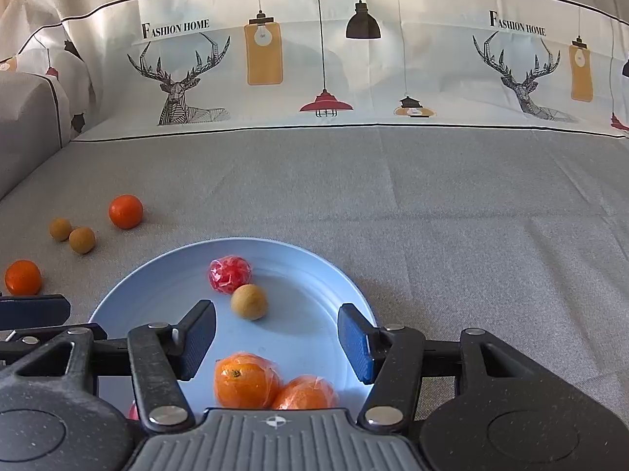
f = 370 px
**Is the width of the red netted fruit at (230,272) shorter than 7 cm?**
yes

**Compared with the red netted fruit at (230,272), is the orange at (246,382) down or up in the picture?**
down

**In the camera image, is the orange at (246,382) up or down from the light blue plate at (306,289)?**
down

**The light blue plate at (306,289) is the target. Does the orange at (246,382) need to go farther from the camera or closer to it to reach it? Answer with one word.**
farther

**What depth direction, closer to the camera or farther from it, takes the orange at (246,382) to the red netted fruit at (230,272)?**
farther

